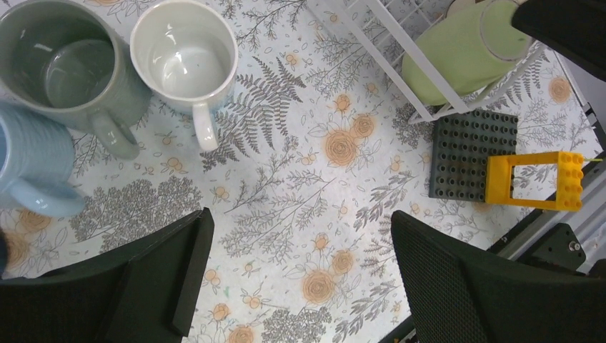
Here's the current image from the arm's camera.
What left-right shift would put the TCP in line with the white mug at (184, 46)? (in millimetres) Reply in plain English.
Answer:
Estimate: 132 millimetres left.
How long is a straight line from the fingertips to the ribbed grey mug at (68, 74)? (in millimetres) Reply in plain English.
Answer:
316 millimetres away.
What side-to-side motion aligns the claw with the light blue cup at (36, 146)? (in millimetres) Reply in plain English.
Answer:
225 millimetres left, approximately.
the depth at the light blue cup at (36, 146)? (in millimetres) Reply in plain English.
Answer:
Somewhere near 258 millimetres.
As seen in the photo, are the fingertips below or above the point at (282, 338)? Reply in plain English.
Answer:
The fingertips appear above the point at (282, 338) in the photo.
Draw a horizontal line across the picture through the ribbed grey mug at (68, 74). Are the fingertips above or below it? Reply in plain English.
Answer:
In the picture, the fingertips are below the ribbed grey mug at (68, 74).
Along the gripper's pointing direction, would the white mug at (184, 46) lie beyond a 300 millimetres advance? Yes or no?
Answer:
no
